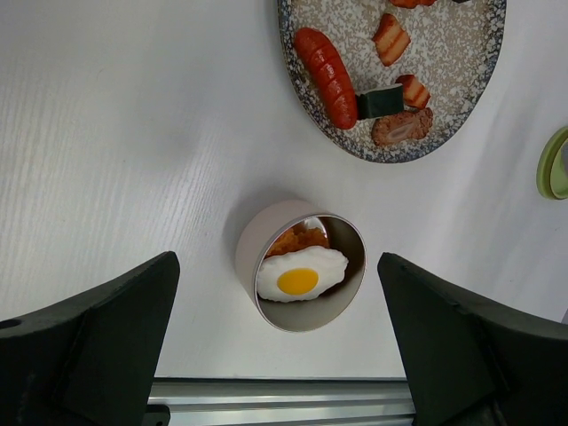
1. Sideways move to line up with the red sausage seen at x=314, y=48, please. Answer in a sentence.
My estimate is 1.0 inches to the right.
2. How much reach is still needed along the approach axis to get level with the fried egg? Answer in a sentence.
That'd be 3.3 inches.
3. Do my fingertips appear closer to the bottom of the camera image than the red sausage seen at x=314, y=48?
Yes.
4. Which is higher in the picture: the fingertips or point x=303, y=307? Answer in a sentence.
The fingertips are higher in the picture.
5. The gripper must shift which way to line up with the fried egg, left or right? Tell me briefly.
Right for the fried egg.
